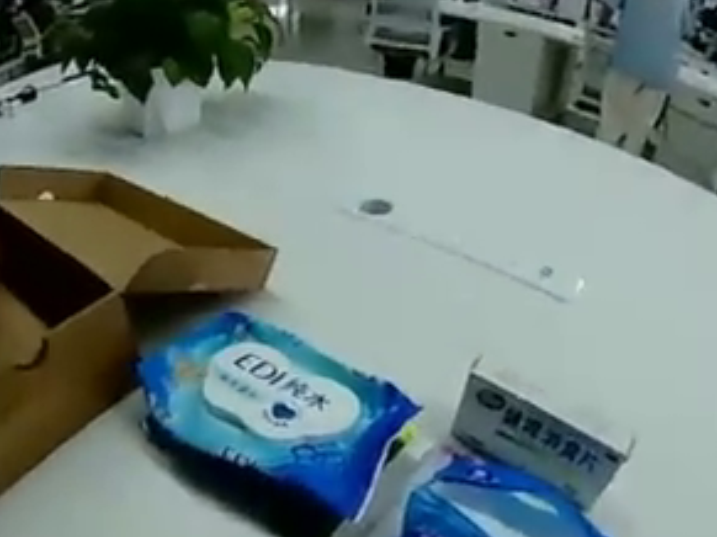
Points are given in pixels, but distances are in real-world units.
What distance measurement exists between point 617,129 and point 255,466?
2.793m

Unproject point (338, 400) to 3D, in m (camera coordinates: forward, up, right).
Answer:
(0.326, -0.084, -0.013)

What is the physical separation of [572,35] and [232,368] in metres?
3.312

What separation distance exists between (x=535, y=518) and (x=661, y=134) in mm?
2862

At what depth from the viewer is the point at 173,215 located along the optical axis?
53.1cm

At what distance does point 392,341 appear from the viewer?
1.422 ft

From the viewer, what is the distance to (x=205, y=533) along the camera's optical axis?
279 mm

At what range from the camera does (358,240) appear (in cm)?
56.2

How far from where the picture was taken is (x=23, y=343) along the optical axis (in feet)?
1.328

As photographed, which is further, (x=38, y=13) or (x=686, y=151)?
(x=38, y=13)

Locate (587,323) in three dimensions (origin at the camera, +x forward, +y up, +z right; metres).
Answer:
(0.471, -0.045, 0.223)

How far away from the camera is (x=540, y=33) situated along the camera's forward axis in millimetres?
2741

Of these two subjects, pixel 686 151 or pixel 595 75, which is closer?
pixel 686 151

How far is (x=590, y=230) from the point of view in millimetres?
632

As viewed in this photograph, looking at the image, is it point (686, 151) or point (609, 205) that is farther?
point (686, 151)

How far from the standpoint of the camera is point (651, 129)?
7.895 feet

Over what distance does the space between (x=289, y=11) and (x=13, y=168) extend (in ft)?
18.437

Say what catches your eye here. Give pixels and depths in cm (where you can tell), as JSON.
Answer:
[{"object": "shoe box", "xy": [67, 309]}, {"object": "blue wipes pack", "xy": [274, 410], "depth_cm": 30.9}, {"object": "small white carton", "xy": [543, 434], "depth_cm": 30.4}, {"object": "potted plant", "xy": [171, 38], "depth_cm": 71.3}]
